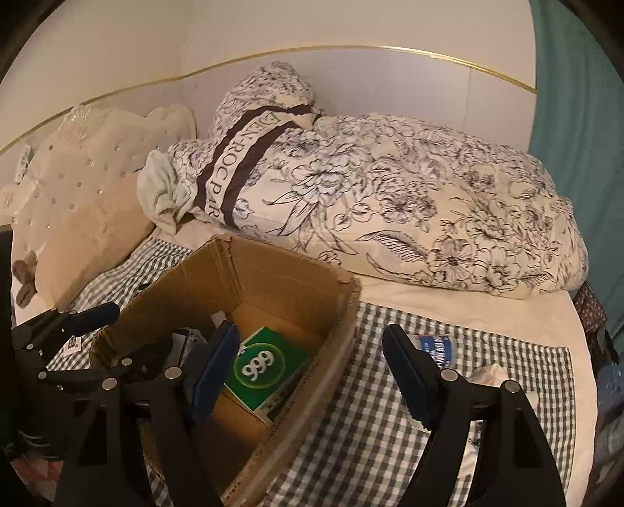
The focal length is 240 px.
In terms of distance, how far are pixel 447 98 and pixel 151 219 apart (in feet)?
3.95

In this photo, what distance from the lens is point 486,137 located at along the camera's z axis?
738mm

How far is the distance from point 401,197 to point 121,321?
0.49 m

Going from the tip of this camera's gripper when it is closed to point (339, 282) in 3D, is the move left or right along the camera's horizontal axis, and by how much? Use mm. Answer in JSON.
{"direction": "right", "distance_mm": 31}

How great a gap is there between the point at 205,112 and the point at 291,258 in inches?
60.80

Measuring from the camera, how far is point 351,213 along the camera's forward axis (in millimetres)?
434

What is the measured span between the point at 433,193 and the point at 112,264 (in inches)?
30.96

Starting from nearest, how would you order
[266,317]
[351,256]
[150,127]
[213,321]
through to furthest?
[213,321], [266,317], [351,256], [150,127]

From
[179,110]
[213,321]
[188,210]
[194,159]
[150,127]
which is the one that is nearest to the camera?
[213,321]

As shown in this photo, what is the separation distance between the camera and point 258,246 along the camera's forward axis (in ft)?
1.04

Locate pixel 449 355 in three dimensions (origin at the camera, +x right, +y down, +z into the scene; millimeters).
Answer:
(192, 129, 279)

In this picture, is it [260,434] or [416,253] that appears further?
[416,253]

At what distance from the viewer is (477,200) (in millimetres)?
438

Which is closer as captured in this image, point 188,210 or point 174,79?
point 188,210

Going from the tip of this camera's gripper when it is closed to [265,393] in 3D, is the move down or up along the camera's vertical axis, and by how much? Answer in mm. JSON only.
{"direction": "down", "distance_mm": 102}

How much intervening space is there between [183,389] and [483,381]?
0.37m

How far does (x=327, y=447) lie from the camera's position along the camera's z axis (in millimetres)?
239

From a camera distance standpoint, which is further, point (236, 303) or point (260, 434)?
point (236, 303)

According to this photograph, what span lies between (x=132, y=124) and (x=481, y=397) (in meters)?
1.62

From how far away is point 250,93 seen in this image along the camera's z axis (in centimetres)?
63.9

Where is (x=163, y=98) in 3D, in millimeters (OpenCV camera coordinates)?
(-984, -1095, 1102)

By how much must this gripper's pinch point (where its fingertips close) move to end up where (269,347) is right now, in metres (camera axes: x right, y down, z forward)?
(-0.051, 0.063, 0.139)

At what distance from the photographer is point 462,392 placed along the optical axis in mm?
62

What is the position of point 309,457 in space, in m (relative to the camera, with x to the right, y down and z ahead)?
(-0.002, 0.242, 0.228)

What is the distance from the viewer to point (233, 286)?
39.5 cm

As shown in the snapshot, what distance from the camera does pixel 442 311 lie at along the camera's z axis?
39.8cm

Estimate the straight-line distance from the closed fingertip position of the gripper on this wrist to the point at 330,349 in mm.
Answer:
86
